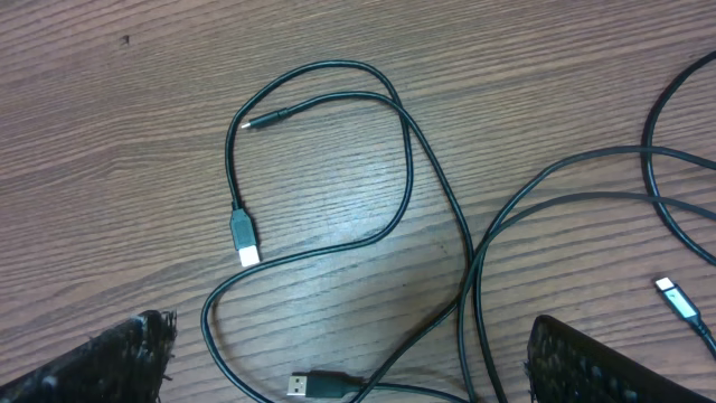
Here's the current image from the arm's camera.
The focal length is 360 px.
The surface at (275, 344) lies at roughly 10.1 in from the camera.
The surface at (437, 329) lies at roughly 9.8 in from the camera.
The surface at (553, 196) lies at roughly 9.9 in from the camera.
The surface at (582, 185) lies at roughly 9.9 in from the camera.
The surface at (459, 191) lies at roughly 10.2 in from the camera.
